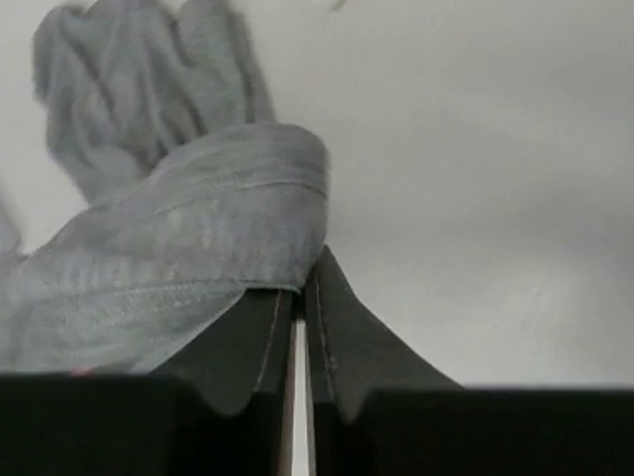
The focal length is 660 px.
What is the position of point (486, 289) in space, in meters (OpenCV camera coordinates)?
(0.102, 0.030, 0.403)

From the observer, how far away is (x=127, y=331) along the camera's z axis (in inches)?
5.86

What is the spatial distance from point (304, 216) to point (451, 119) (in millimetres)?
299

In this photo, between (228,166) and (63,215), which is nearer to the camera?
(228,166)

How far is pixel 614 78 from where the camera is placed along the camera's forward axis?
0.372 meters

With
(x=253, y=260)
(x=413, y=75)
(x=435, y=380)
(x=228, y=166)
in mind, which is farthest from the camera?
(x=413, y=75)

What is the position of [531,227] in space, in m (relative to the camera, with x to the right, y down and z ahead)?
(0.127, -0.007, 0.391)

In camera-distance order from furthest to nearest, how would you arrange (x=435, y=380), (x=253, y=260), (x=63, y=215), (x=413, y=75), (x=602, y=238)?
(x=63, y=215), (x=413, y=75), (x=602, y=238), (x=253, y=260), (x=435, y=380)

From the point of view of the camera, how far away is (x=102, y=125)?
0.548 m

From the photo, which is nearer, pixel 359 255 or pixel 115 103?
pixel 359 255

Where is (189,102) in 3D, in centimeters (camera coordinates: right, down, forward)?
(-9.9, -10.6, 50.4)

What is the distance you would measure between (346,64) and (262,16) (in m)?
0.084

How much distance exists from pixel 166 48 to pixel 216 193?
1.334 ft

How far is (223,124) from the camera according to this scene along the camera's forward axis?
486 mm

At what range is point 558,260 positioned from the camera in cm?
38.5

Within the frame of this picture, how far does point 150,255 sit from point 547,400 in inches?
4.90

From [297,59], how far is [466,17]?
12.3 centimetres

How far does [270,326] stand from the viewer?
9.8cm

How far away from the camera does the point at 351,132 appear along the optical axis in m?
0.444

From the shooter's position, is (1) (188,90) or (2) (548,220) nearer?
(2) (548,220)

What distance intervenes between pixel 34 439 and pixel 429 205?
1.302ft

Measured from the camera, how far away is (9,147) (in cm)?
60.3

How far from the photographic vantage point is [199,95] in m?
0.499
